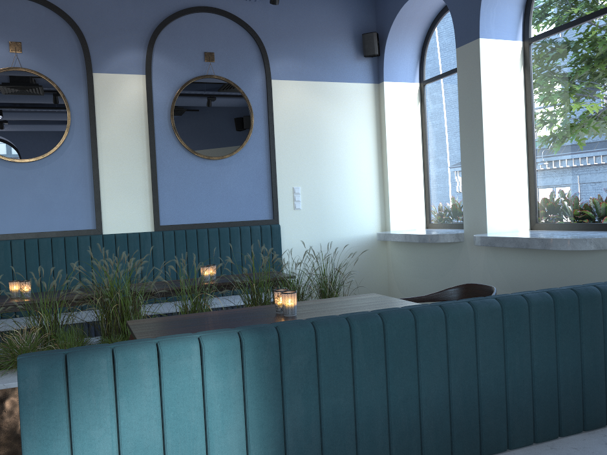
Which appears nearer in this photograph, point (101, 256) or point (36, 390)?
point (36, 390)

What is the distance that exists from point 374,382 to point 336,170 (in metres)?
4.79

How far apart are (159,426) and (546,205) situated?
440 cm

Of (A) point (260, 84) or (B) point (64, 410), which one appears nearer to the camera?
(B) point (64, 410)

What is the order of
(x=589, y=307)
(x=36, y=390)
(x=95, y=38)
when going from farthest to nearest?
(x=95, y=38) > (x=589, y=307) > (x=36, y=390)

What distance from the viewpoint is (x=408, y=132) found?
6581 millimetres

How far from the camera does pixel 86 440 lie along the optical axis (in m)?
1.39

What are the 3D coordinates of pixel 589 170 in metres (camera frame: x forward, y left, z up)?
(4.60, -2.27, 0.45)

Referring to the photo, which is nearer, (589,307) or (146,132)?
(589,307)

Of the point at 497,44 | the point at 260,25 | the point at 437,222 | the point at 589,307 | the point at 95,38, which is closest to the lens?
the point at 589,307

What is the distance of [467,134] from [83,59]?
3.62 meters

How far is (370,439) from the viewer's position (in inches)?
66.3

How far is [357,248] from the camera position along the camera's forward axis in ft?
21.2

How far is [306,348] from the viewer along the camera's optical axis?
63.2 inches

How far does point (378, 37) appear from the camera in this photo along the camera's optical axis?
21.1 ft

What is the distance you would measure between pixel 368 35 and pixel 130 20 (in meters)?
2.53

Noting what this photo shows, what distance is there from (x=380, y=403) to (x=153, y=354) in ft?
2.25

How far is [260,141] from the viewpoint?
19.7ft

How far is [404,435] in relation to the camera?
1.73 meters

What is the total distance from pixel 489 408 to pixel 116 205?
4.41 m

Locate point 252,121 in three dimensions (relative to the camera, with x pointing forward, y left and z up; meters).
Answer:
(5.95, 0.53, 1.10)

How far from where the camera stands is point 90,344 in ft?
12.0

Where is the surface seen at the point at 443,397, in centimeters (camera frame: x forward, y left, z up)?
(178, -43, -52)
